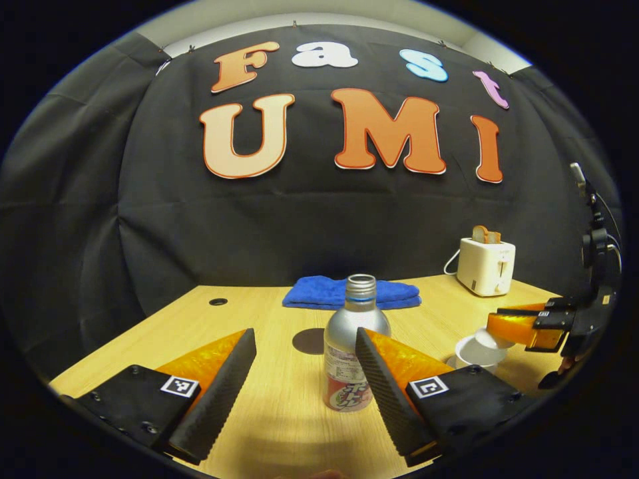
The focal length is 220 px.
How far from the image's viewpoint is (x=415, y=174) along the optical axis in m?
0.536

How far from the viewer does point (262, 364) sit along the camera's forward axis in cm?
26.1

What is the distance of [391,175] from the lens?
529 millimetres

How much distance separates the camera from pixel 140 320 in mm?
472

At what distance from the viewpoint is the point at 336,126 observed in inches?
19.02

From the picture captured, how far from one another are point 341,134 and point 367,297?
49.1 cm

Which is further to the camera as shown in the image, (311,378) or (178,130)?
(178,130)

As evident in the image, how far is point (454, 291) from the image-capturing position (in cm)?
49.1

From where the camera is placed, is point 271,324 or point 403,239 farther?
point 403,239

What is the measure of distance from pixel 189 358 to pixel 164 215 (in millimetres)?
594

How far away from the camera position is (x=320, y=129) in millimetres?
484

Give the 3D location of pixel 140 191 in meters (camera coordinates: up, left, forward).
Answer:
(0.176, 0.555, 0.474)

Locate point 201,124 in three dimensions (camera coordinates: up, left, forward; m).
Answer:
(0.402, 0.345, 0.480)

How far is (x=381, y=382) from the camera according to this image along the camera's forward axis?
8.1cm

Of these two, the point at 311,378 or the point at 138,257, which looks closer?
the point at 311,378

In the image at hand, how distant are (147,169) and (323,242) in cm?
61.0

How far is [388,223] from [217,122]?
593mm

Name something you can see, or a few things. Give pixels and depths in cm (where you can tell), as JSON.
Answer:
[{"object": "table", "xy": [275, 412]}, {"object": "silver aluminium bottle", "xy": [348, 344], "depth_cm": 14.5}, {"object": "white teacup", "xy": [477, 352]}]
